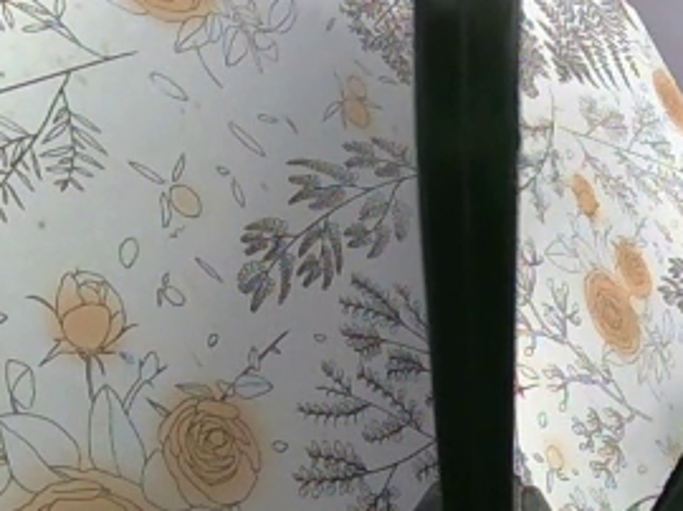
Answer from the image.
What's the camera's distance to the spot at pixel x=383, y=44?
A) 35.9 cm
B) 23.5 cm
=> A)
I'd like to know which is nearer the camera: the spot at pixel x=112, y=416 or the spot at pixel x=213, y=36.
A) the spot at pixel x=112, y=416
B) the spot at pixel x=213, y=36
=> A)
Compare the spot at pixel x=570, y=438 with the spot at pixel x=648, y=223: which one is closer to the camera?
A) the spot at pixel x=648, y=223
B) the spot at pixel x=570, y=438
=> B)
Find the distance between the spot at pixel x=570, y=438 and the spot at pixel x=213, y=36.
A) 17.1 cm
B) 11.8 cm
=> A)
